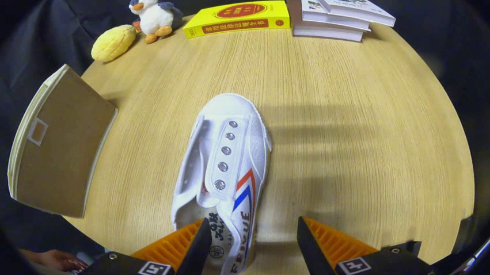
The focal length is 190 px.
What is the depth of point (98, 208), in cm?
22.3
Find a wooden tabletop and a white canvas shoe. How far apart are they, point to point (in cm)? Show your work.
Wooden tabletop: pixel (348, 121), depth ≈ 22.2 cm
White canvas shoe: pixel (224, 179), depth ≈ 15.9 cm
Gap across the image ≈ 16.5 cm
Depth gap = 22.2 − 15.9 = 6.3 cm
Distance = √(gap across the image² + depth gap²) = √(16.5² + 6.3²) = 17.7 cm
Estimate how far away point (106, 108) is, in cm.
27.6
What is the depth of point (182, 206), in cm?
15.4
